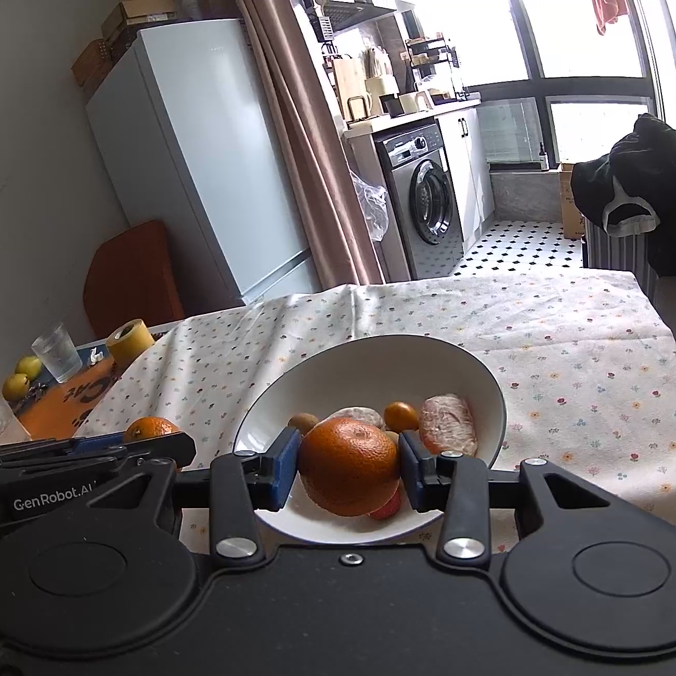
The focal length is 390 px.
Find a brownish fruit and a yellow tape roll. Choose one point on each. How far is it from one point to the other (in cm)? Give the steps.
Brownish fruit: at (347, 463), depth ≈ 11.7 cm
Yellow tape roll: at (130, 341), depth ≈ 56.3 cm
Difference in the image plane ≈ 36.2 cm
Depth difference = 56.3 - 11.7 = 44.6 cm
Distance = √(difference in the image plane² + depth difference²) = √(36.2² + 44.6²) = 57.4 cm
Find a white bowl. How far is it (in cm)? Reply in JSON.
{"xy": [376, 372], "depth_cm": 35.2}
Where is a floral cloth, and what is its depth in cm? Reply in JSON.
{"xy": [604, 398], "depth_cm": 26.4}
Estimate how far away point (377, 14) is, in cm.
170.6
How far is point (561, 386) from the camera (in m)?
0.293
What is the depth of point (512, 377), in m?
0.323
